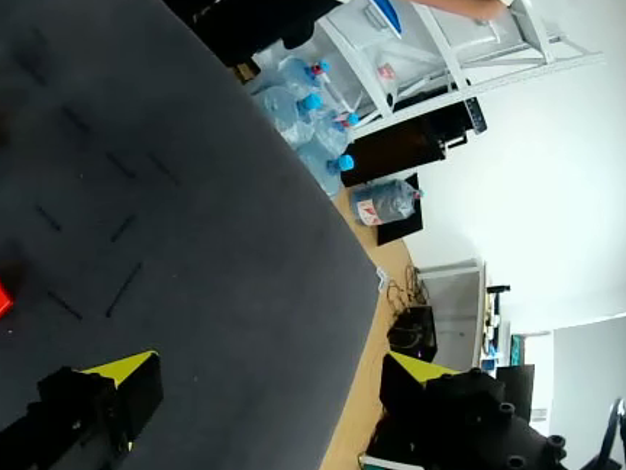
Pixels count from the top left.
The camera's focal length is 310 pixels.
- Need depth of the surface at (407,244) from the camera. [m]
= 2.463
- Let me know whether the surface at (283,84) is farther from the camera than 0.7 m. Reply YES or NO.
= YES.
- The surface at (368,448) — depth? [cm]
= 155.5
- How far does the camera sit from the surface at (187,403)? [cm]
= 24.4
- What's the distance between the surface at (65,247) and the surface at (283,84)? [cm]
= 113.3
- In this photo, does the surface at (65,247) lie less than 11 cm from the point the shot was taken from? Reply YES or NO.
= NO.
